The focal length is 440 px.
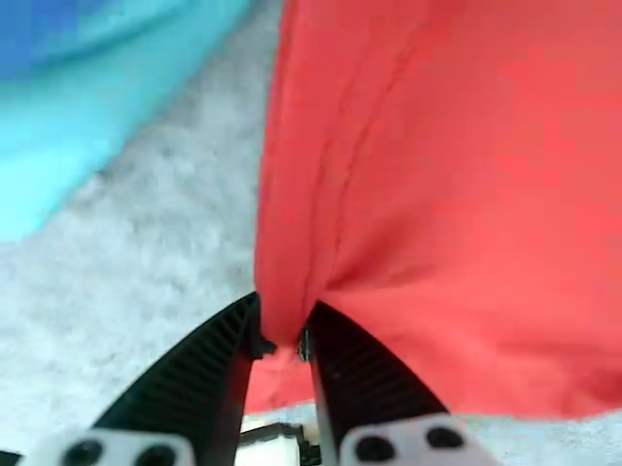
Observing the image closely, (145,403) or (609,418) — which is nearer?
(145,403)

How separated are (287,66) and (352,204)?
4.1 cm

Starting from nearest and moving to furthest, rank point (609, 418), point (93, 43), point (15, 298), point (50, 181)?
point (93, 43) → point (50, 181) → point (15, 298) → point (609, 418)

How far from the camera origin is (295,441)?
24.9cm

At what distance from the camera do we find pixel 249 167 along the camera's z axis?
0.112m

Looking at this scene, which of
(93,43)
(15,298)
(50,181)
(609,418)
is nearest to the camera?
(93,43)

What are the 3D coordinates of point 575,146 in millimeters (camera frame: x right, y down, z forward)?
(65, -20, 105)

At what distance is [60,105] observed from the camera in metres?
0.095

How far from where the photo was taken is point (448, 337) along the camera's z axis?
0.535ft

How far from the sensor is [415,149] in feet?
0.346

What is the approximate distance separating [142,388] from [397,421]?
5.0cm

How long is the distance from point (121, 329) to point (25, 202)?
69 millimetres

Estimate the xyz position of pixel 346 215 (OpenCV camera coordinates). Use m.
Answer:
(0.013, -0.004, 0.120)

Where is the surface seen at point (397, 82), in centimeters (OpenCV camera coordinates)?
(2.1, -3.1, 9.4)

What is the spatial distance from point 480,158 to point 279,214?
5.2 cm

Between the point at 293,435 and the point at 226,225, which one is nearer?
the point at 226,225

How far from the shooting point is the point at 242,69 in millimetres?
93

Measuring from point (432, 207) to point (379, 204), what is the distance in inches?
0.57

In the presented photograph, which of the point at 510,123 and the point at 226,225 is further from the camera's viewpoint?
the point at 226,225

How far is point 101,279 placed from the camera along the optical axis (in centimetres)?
14.5

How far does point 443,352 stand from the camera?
0.555 ft

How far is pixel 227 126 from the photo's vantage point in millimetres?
104
